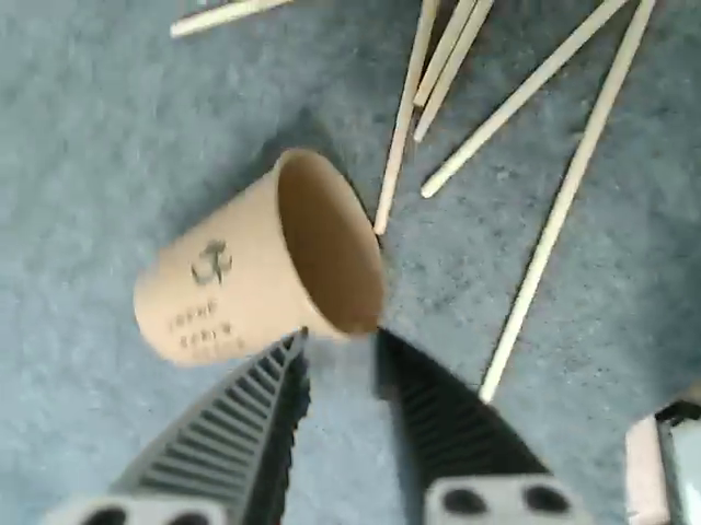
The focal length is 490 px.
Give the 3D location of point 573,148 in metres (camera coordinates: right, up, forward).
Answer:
(0.090, 0.046, 0.198)

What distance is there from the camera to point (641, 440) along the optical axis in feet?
0.731

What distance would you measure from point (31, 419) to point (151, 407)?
0.308ft

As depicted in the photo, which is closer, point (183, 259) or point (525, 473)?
point (525, 473)

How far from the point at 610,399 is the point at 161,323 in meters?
0.199

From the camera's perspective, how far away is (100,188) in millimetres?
254

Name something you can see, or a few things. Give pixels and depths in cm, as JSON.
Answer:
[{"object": "paper cup", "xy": [237, 287], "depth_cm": 17.5}, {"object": "counter", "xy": [87, 131], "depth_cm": 24.7}]

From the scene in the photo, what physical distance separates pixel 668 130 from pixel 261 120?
0.545 feet

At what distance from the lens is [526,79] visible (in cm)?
19.5

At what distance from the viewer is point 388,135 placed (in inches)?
8.40

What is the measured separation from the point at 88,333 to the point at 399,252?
18.7cm

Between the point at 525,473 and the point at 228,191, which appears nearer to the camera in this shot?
the point at 525,473

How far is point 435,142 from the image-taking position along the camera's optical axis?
21.0 cm

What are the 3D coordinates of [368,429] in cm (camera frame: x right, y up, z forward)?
(1.1, -8.6, 25.8)

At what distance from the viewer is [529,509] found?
73mm

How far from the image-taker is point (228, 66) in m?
0.221

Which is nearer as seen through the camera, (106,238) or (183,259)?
(183,259)

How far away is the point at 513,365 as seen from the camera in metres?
0.229
